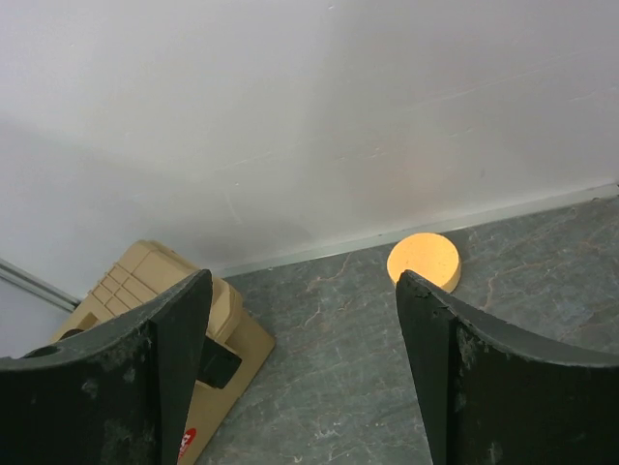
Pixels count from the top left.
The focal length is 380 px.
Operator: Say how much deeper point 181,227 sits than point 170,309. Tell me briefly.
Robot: About 60.7 cm further away.
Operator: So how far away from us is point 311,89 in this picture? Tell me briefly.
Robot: About 48.3 cm.
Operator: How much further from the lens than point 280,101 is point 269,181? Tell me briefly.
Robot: Point 269,181 sits 11.6 cm further back.
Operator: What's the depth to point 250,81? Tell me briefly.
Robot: Maybe 47.7 cm.
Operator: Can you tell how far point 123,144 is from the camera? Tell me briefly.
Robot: It's roughly 56.3 cm from the lens.
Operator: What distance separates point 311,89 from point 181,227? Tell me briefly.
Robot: Around 37.6 cm.
